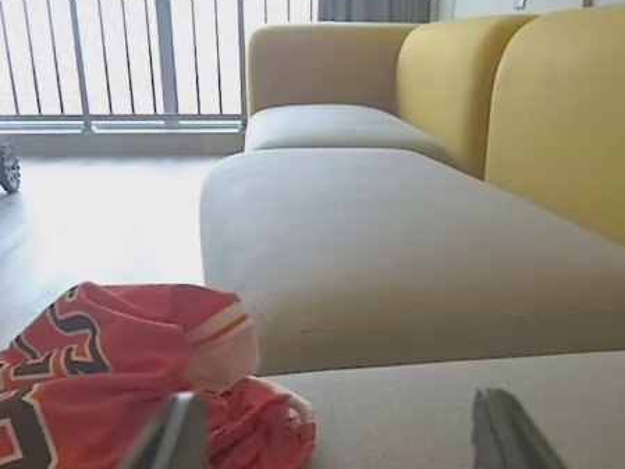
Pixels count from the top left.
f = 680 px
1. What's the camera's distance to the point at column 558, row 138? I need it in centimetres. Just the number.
133.4
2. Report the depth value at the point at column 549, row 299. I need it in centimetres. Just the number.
74.3
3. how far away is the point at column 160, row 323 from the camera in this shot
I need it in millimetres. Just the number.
335
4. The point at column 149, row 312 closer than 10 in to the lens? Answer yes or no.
no
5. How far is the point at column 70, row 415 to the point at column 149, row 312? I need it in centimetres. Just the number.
8.3
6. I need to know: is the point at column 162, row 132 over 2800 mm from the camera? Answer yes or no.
yes
